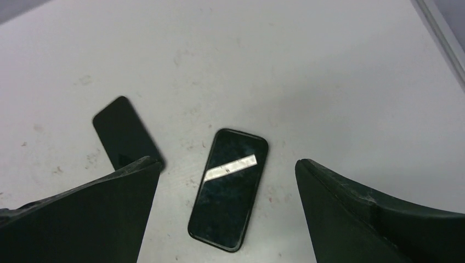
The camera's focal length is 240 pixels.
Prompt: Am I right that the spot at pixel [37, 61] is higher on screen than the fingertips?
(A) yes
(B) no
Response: (A) yes

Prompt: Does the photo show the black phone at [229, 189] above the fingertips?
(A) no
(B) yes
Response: (A) no

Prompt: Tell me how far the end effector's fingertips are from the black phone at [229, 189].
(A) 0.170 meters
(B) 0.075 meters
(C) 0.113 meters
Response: (A) 0.170 meters

